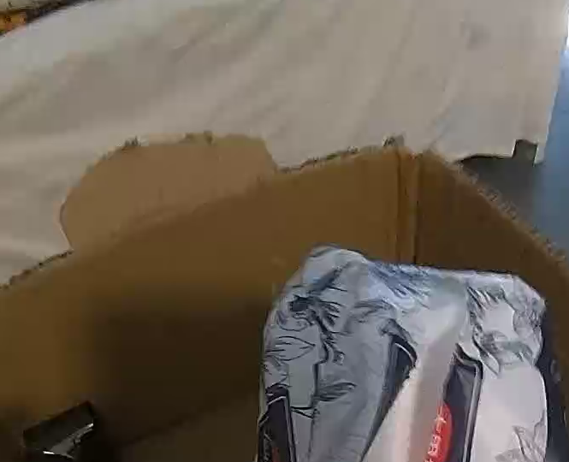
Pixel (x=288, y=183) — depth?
Looks like 26.0 cm.
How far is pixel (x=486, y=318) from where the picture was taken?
I'd say 12.8 cm.
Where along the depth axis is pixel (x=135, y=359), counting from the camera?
Approximately 27.1 cm.
